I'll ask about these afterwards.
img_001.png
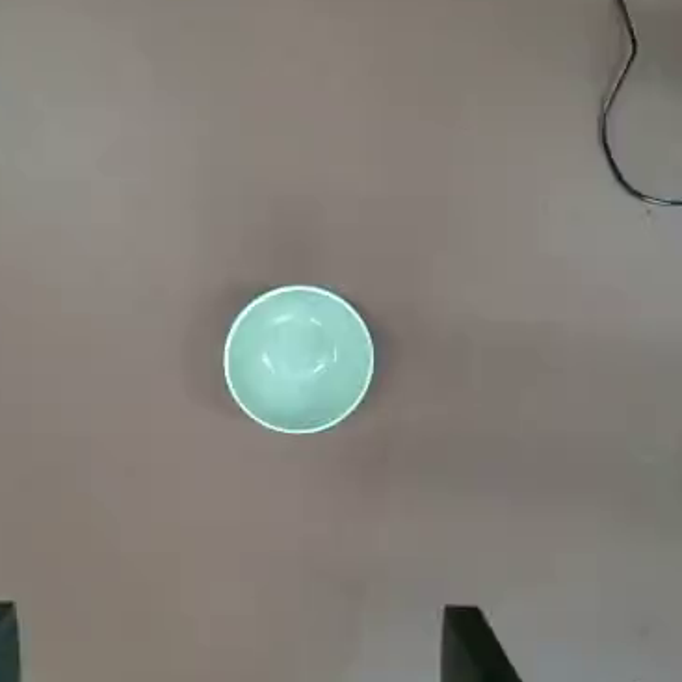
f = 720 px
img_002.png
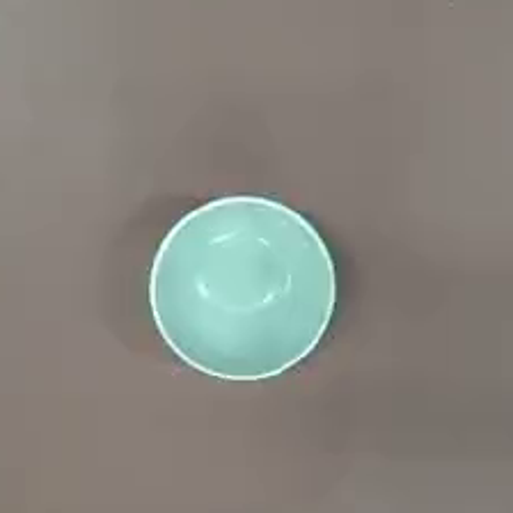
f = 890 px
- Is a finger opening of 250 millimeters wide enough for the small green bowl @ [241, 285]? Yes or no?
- Yes
